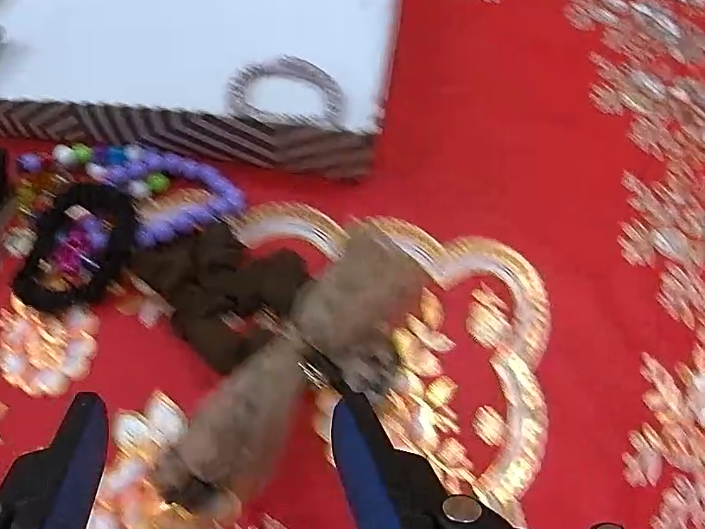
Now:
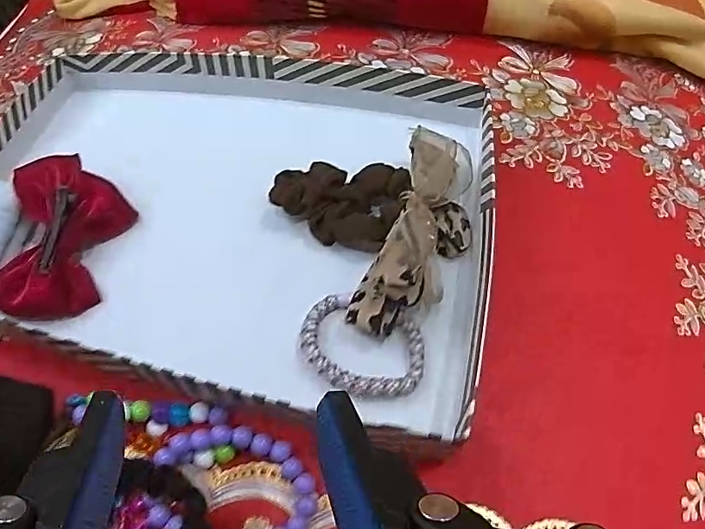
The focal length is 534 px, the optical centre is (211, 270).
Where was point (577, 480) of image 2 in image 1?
[503, 209]
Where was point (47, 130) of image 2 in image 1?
out of view
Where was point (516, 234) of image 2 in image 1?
[429, 28]
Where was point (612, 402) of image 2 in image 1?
[532, 151]
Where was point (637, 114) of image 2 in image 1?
out of view
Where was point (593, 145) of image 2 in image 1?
out of view
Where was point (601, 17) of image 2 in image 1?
out of view
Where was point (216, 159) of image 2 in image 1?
out of view
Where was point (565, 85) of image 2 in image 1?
out of view
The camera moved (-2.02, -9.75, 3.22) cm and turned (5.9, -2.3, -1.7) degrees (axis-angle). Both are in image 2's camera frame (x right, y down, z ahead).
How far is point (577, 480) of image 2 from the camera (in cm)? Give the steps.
In image 1: (503, 209)
Lens distortion: too large to triangulate
Depth by eye: about 18.8 cm
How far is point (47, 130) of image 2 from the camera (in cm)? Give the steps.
In image 1: out of view, so can't triangulate
Depth by eye: about 40.0 cm
